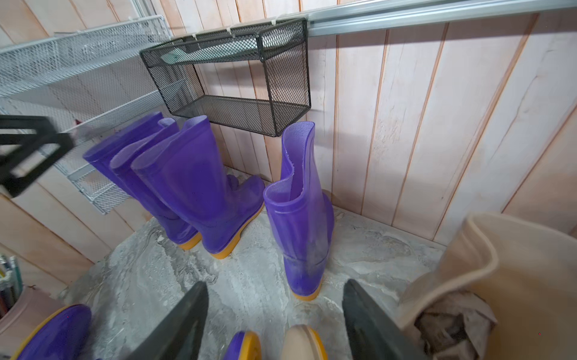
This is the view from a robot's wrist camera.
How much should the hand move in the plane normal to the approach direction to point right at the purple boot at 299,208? 2.0 cm to the right, 2.4 cm down
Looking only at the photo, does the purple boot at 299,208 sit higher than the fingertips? yes
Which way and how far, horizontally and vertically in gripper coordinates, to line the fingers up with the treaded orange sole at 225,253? 12.2 cm to the left, 26.6 cm down
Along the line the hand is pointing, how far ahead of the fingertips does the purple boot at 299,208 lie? 10.0 cm
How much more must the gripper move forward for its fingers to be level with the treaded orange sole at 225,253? 28.1 cm
